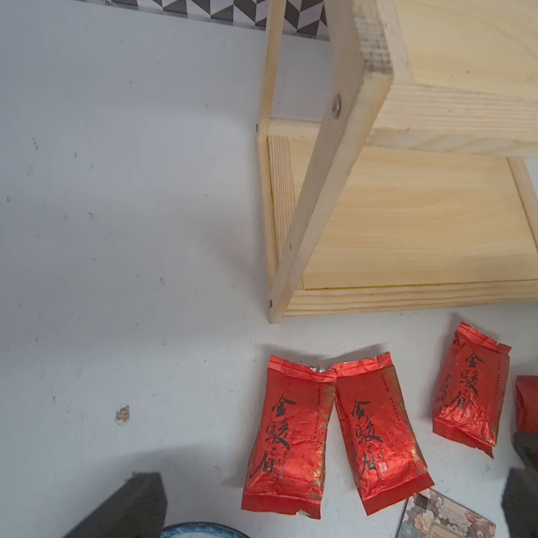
Distance, the red pkt at pixel (284, 487) to the red tea bag at pixel (474, 375), in cm? Answer in a sentence. Answer: My estimate is 17.5 cm.
What's the overall length of the red tea bag at pixel (474, 375), in cm? Tell me briefly. Answer: About 9.1 cm, I think.
Ignore everything else; how wide is the red pkt at pixel (284, 487), in cm? Tell me briefly. Answer: Best guess: 4.8 cm.
How far from the camera would you say the red pkt at pixel (284, 487) is, in cm? Answer in a sentence. Answer: Its depth is about 25.1 cm.
